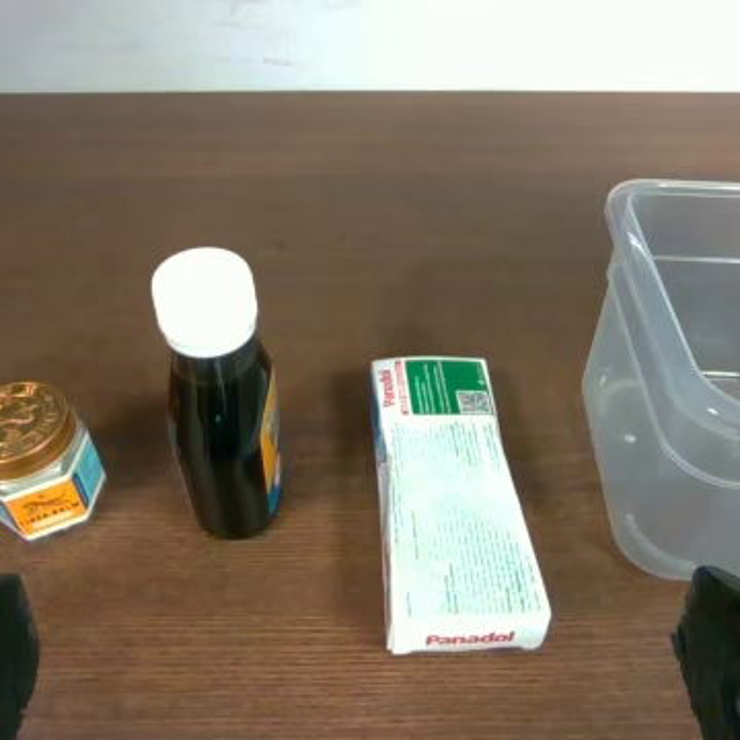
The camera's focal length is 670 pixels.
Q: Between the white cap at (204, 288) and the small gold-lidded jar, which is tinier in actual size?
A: The white cap.
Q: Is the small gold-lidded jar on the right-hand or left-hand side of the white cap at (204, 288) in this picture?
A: Left.
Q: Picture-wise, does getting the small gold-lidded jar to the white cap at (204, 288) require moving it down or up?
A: Up.
